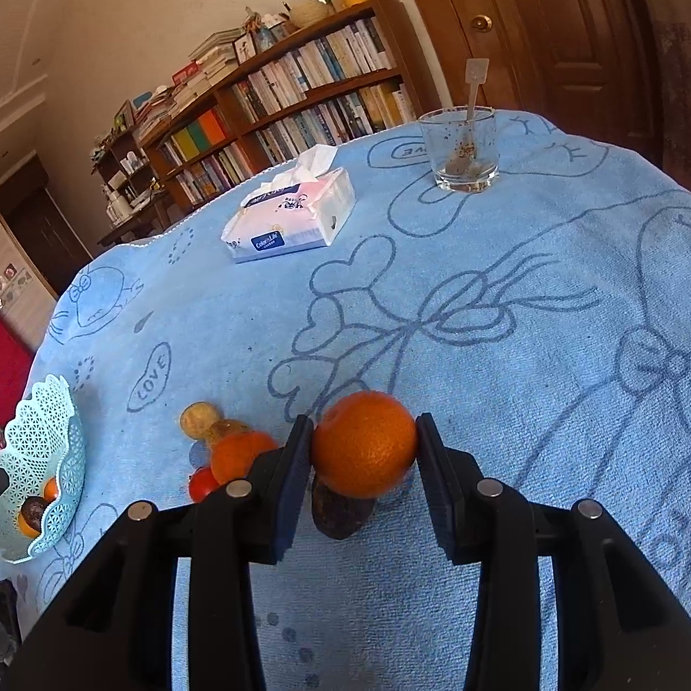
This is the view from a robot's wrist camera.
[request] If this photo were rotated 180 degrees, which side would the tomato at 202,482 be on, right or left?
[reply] right
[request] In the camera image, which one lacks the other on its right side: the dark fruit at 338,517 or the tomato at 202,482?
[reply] the dark fruit
